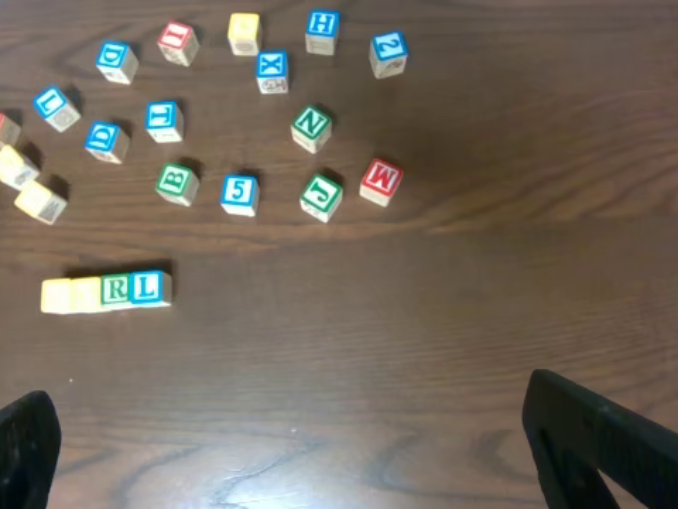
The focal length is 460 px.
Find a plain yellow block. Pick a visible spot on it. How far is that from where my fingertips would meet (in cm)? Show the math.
Where the fingertips would meet: at (277, 421), depth ≈ 9.5 cm
Plain yellow block: at (86, 287), depth ≈ 43.5 cm
Forward = object depth - fingertip depth = 43.5 - 9.5 = 34.0 cm
Right of the fingertips ≈ -18.2 cm
Down from the fingertips ≈ -0.2 cm
Distance = sqrt(forward^2 + right^2 + down^2) = sqrt(34.0^2 + (-18.2)^2 + (-0.2)^2) = 38.6 cm
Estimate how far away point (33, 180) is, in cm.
50.2
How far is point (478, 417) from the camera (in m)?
0.40
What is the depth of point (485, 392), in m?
0.40
